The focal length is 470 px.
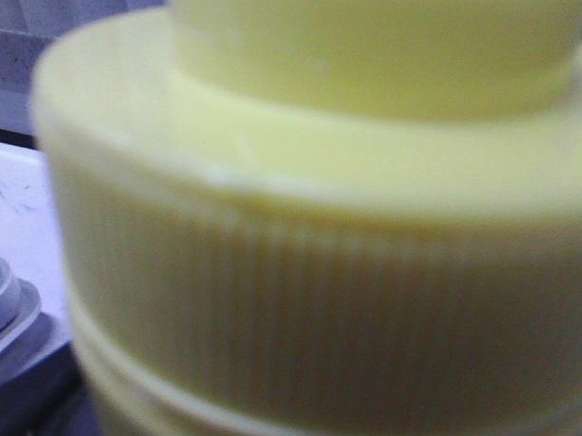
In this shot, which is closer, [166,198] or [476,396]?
[476,396]

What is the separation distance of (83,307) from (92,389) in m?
0.109

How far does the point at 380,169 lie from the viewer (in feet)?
0.623

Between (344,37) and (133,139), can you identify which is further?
(344,37)

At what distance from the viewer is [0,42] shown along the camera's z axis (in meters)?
0.335

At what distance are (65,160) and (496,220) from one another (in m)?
0.169

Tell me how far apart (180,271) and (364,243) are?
59mm

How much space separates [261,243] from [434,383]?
0.061m

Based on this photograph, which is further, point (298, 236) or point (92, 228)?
point (92, 228)

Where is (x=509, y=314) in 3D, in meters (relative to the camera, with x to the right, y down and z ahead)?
(0.062, 0.027, 0.136)

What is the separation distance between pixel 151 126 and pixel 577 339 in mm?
177

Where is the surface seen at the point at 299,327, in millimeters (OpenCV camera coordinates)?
(2, 32, 137)

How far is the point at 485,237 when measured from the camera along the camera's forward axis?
14.8 cm

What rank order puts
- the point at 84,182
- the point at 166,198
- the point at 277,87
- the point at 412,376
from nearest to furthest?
the point at 412,376 < the point at 166,198 < the point at 84,182 < the point at 277,87

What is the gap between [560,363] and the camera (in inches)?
3.22

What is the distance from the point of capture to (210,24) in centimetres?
24.4

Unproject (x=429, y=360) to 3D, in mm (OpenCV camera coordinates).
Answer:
(36, 37, 123)

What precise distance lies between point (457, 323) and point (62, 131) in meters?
0.176

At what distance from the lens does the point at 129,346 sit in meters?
0.103

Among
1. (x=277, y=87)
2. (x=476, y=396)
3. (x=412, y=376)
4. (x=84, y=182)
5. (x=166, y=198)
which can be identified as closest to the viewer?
(x=476, y=396)

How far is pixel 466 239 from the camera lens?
145 millimetres

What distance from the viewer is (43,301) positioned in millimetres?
245

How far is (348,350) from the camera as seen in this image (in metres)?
0.133
